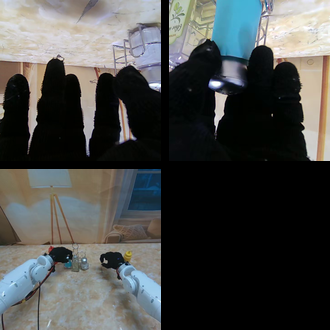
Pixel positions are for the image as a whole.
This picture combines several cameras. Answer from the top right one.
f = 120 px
Need the closer of pixel 170,125 and pixel 182,55 to the camera. -> pixel 170,125
Distance between the teal bottle at pixel 237,28 and pixel 185,23 please
Answer in millimeters. Leave out the unit. -> 50
What's the straight distance from pixel 264,101 over to pixel 173,54 in millimeters? Leave out the unit. -> 93
From where this photo was taken, how far away is pixel 174,88 in millimeters? Leave out the unit. -> 57
From the camera, how far is the teal bottle at pixel 237,28 in millimeters? Leave out the unit. -> 108
How far does the camera sit from pixel 264,101 in millimeters? Leave out the unit. -> 108
i need the depth for pixel 261,116
Answer in millimeters. Leave out the unit. -> 106
How far back from the lens is pixel 185,23 in millimeters? Leave out the unit. -> 109
